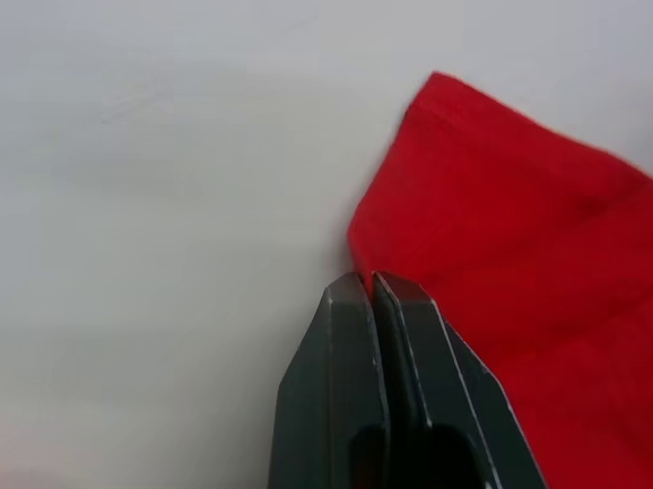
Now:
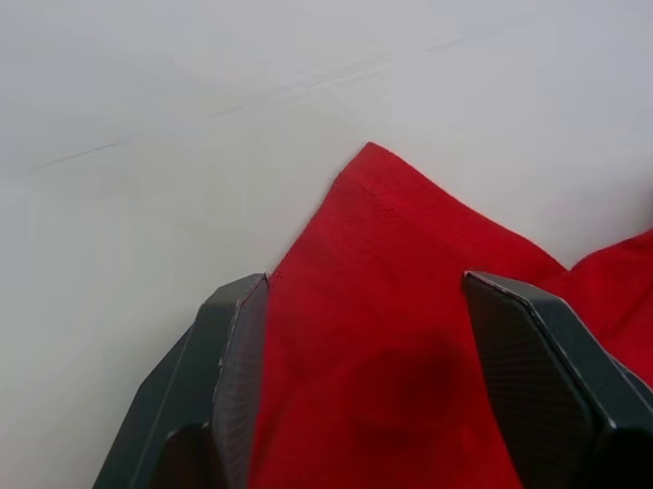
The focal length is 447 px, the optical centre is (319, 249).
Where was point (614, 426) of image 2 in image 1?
on the gripper
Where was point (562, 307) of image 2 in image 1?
on the gripper
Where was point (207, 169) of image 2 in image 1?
[214, 146]
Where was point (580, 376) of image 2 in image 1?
on the gripper
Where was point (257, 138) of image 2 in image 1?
[265, 104]
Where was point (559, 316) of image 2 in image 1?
on the gripper
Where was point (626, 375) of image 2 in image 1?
on the gripper
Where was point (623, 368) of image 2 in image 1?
on the gripper
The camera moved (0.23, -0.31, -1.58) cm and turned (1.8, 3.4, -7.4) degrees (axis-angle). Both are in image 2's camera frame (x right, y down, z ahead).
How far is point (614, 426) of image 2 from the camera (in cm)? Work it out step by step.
Same point in image 1: it moves with the camera, so can't triangulate
Depth by eye ≈ 5.4 cm
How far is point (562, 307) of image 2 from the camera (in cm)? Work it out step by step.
Same point in image 1: it moves with the camera, so can't triangulate
Depth by eye ≈ 7.0 cm
